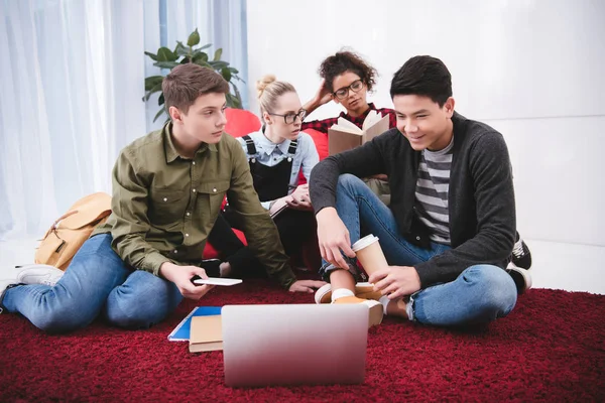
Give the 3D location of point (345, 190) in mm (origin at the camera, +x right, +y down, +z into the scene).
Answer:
(123, -30, 1360)

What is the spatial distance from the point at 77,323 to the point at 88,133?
191cm

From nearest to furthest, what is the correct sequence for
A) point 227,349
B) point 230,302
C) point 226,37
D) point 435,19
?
point 227,349
point 230,302
point 435,19
point 226,37

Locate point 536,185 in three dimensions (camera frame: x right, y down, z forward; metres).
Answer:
(1.32, -0.09, 2.66)

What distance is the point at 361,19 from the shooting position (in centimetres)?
314

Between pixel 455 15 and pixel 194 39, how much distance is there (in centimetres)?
162

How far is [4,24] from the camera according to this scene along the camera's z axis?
241 centimetres

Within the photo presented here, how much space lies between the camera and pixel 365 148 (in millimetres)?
1441

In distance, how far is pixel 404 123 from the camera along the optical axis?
1223 mm

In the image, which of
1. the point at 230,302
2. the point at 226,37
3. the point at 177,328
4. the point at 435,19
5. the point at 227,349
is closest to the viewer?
the point at 227,349

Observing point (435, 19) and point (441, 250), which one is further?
point (435, 19)

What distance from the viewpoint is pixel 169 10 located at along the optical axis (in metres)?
3.33

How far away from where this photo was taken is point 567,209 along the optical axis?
2.58 metres

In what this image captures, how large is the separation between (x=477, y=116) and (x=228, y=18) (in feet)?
6.88

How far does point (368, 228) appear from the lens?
1402mm

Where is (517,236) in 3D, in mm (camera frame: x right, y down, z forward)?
(654, 106, 1437)

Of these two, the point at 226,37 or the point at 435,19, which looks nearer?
the point at 435,19

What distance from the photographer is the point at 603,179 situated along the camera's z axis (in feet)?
8.09

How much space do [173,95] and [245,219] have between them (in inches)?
17.2

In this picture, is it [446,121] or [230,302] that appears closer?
[446,121]

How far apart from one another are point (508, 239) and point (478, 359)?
0.95ft

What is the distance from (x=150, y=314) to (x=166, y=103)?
2.07 ft

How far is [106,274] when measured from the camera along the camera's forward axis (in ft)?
4.18
